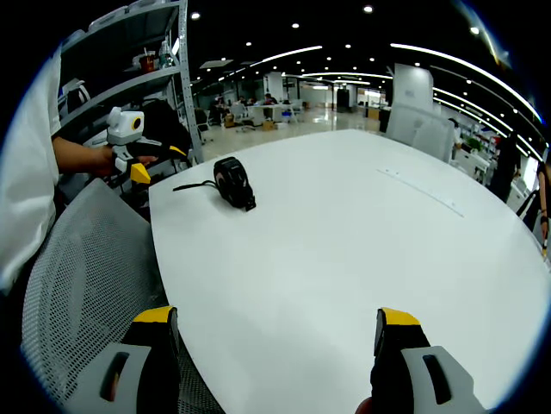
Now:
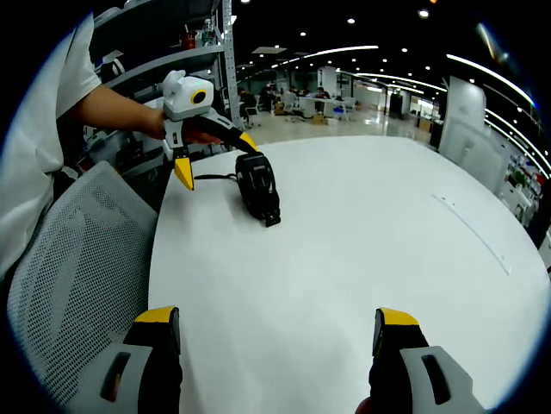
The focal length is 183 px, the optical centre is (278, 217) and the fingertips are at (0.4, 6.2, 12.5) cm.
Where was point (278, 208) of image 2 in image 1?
[253, 196]
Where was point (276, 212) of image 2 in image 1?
[252, 199]
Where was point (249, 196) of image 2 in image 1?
[230, 191]
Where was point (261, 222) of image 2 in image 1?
[241, 210]
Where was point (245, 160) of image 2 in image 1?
[223, 164]
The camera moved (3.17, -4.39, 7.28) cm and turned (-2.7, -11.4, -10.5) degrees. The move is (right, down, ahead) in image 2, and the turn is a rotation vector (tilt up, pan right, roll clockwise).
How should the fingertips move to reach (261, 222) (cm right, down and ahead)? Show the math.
In image 1: (241, 210)
Lens distortion: small
With the camera's turn undone = (241, 210) rotated by (2.7, 11.4, 10.5) degrees = (280, 198)
Shift in y = 198 - 222 = -24 px
Pixels from centre = 198 - 217 = -19 px
Depth = (focal length × move down - pixels from centre × move ahead) / shift = (183 × (-4.39) - (-19) × 7.28) / (-24) = (-803.37 - (-138.32)) / (-24) = -665.05 / (-24) = 27.7 cm
Right of the camera = (x - centre x) × depth / focal length = (261 - 278) × 27.7 / 183 = -2.6 cm
Down from the camera = (y - centre y) × depth / focal length = (222 - 217) × 27.7 / 183 = 0.8 cm
Offset = (right, down, depth) - fingertips = (-2.6, 0.8, 27.7) - (0.4, 6.2, 12.5) = (-3.0, -5.4, 15.2) cm
Is that point where the fingertips would close? no
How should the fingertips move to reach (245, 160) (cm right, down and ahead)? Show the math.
In image 1: (223, 164)
Lens distortion: too large to triangulate
Estimated depth ≈ 26.5 cm
Right of the camera ≈ -5.0 cm
Down from the camera ≈ -8.6 cm
Offset = (right, down, depth) - fingertips = (-5.0, -8.6, 26.5) - (0.4, 6.2, 12.5) = (-5.4, -14.8, 14.0) cm
Is that point where the fingertips would close? no
